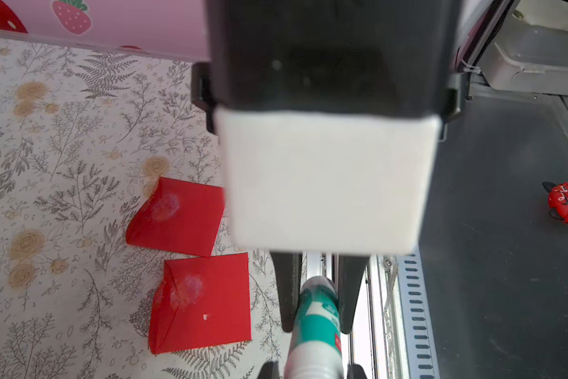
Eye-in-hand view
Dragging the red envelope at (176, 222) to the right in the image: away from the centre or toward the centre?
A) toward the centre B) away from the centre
A
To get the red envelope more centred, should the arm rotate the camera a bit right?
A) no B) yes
A
